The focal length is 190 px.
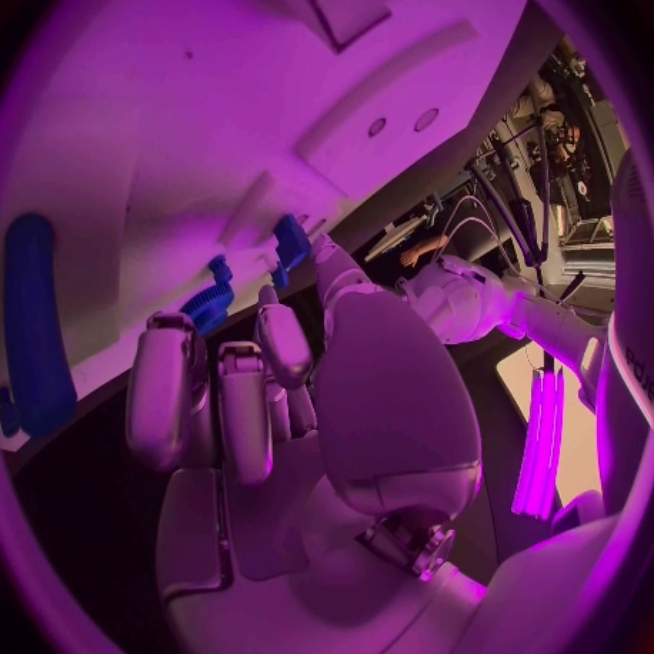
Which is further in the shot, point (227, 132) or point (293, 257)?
point (293, 257)

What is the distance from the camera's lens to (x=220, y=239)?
10.6 centimetres

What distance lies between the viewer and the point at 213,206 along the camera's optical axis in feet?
0.257

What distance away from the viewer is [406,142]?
11.6 centimetres

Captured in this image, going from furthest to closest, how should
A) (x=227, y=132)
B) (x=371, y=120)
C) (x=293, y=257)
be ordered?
(x=293, y=257) > (x=371, y=120) > (x=227, y=132)

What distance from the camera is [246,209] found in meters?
0.094

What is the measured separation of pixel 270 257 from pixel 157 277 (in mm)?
108

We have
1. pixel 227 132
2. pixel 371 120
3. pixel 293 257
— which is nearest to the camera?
pixel 227 132

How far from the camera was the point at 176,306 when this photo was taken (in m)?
0.131

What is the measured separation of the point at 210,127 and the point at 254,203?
47 mm

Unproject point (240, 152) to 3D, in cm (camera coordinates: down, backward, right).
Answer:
(-5.9, -6.2, -3.6)

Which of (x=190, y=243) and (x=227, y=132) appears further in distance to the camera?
(x=190, y=243)

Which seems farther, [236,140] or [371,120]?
[371,120]

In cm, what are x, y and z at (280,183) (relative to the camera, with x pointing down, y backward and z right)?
(-6.2, -9.1, -2.5)

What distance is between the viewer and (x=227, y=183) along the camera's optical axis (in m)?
0.072

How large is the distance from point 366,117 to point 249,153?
5.9 cm

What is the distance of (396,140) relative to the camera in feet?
0.354

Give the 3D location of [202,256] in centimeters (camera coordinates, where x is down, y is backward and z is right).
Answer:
(-3.7, -10.6, -8.1)

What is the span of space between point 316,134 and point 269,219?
0.055 meters

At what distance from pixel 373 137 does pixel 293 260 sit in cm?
8.1

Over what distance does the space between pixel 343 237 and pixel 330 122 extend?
267 mm

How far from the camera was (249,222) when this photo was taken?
10.2 cm

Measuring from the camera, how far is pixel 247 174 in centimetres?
7.6
